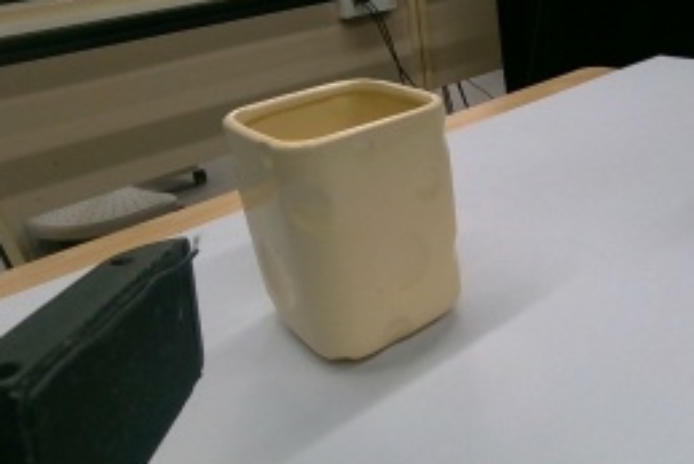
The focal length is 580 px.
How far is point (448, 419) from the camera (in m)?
0.235
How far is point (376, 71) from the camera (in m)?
1.723
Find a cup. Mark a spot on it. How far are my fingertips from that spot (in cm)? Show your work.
Where the fingertips would meet: at (465, 260), depth ≈ 11.4 cm
Cup: at (344, 215), depth ≈ 23.3 cm
Forward = object depth - fingertip depth = 23.3 - 11.4 = 11.9 cm
Right of the fingertips ≈ -3.8 cm
Down from the fingertips ≈ -1.0 cm
Straight-line distance = √(forward² + right² + down²) = √(11.9² + (-3.8)² + (-1.0)²) = 12.5 cm
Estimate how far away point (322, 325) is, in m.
0.259
